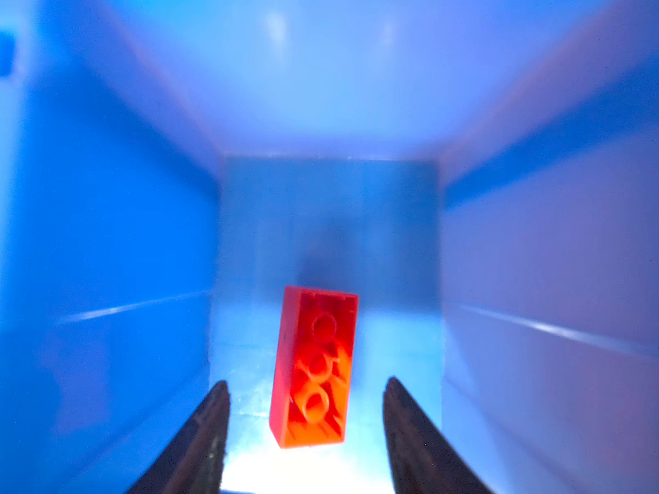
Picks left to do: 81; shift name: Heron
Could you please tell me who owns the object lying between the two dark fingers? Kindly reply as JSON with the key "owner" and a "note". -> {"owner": null, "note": "I'm sorry, but the photo doesn't show who owns it."}
Give the depth of the containers @ 83,214 relative to the camera. Report lengths in m. -> Roughly 0.071 m
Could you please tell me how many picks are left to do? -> There are 81 picks left to do.
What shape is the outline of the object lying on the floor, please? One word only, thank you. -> Rectangular
depth from camera for the red brick @ 312,367
Report lengths in m. -> Roughly 0.121 m
Guess how far the point at 157,311 is from the lens. Report lengths in m. -> Roughly 0.106 m
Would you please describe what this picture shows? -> A red toy brick lies with its hollow underside facing up at the bottom of a blue bin, with two dark gripper fingers reaching in from the lower edge.
